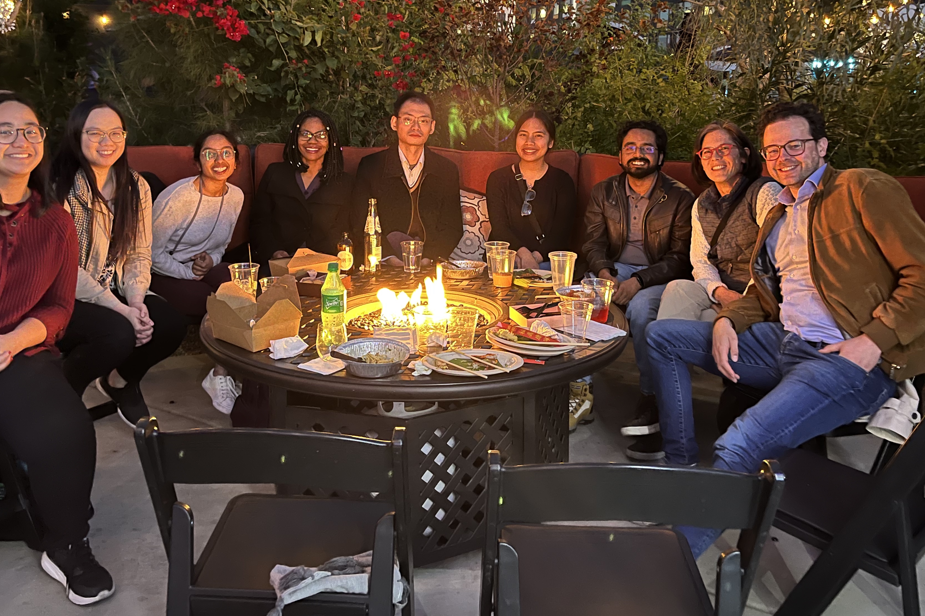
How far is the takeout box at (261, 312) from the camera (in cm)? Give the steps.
Endpoints: (207, 313), (301, 313)
Actual span ≈ 25.8 cm
Span in the image = 301 − 207 = 94 px
Focal length ≈ 840 px
Depth = focal length × actual span ÷ span in the image = 840 × 25.8 ÷ 94 = 230.6 cm
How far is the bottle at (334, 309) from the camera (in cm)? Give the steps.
Endpoints: (329, 262), (329, 353)
Actual span ≈ 25.5 cm
Span in the image = 353 − 262 = 91 px
Depth = focal length × actual span ÷ span in the image = 840 × 25.5 ÷ 91 = 235.4 cm
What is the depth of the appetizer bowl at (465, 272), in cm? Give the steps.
Endpoints: (440, 263), (486, 263)
Actual span ≈ 16.5 cm
Span in the image = 486 − 440 = 46 px
Depth = focal length × actual span ÷ span in the image = 840 × 16.5 ÷ 46 = 301.3 cm
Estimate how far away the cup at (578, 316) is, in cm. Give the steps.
Endpoints: (576, 298), (576, 339)
Actual span ≈ 11.4 cm
Span in the image = 339 − 298 = 41 px
Depth = focal length × actual span ÷ span in the image = 840 × 11.4 ÷ 41 = 233.6 cm
